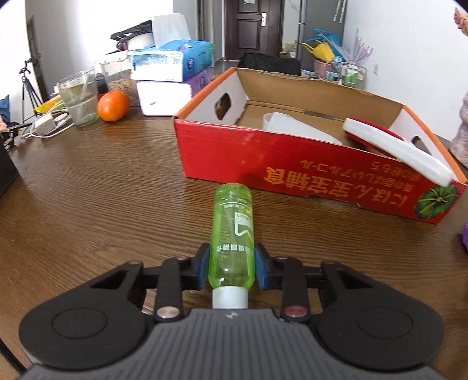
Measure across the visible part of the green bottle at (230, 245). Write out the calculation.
True size ≈ 2.7 cm
Edge pixels: (211, 245), (253, 245)
Size in pixels = 253 - 211 = 42 px
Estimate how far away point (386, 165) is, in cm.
15.5
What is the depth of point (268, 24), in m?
3.248
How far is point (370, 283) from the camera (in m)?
0.071
